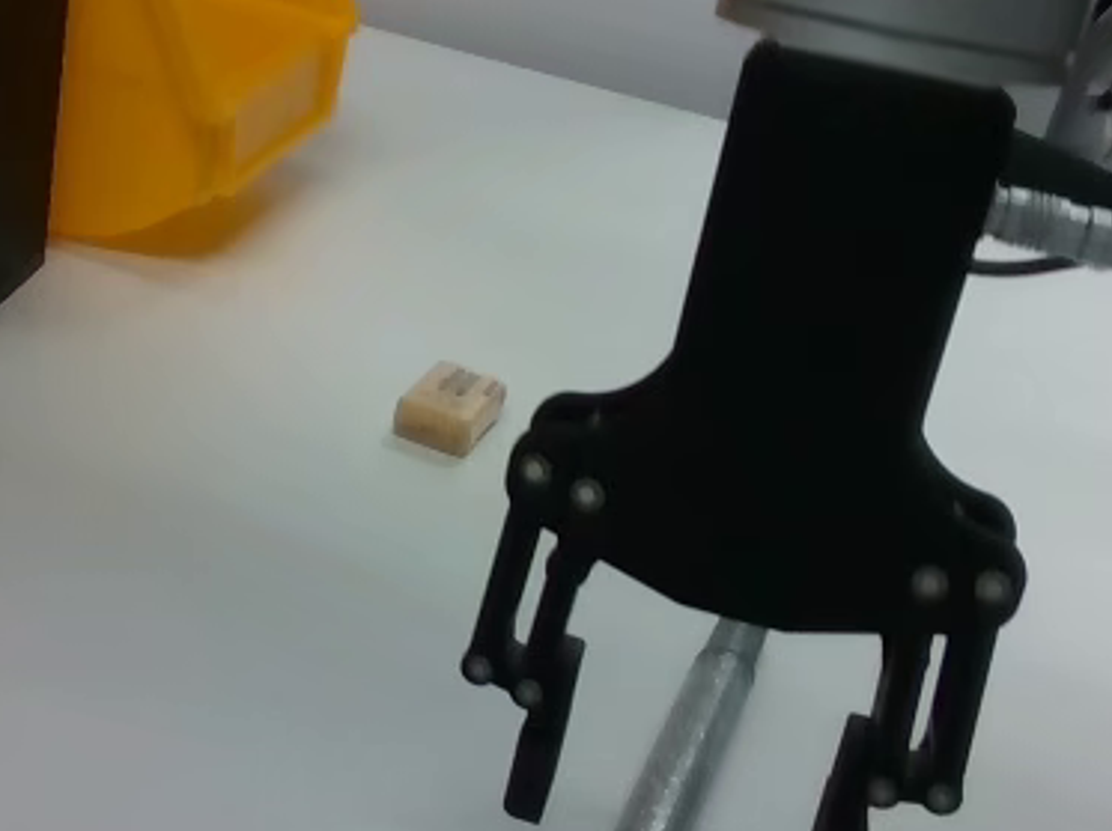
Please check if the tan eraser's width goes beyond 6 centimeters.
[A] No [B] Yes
[A] No
